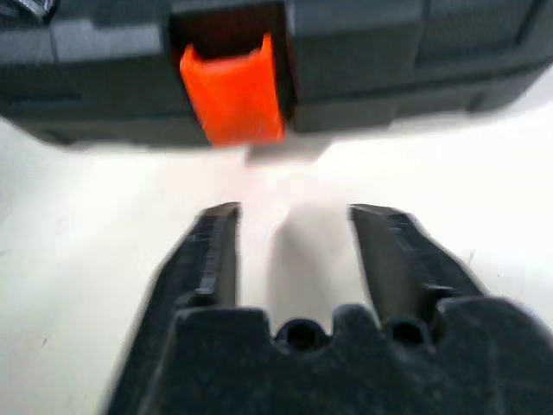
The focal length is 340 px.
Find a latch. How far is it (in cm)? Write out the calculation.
Pixel: (234, 91)
Endpoints: (189, 99), (276, 87)
Size in the image = sqrt((276 - 189)**2 + (99 - 87)**2) = 88 px
Real size ~ 2.7 cm
Distance = focal length * real size / size in the image = 340 * 2.7 / 88 = 10.4 cm
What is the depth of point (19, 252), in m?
0.13
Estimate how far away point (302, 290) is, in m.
0.11
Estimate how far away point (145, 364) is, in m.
0.06
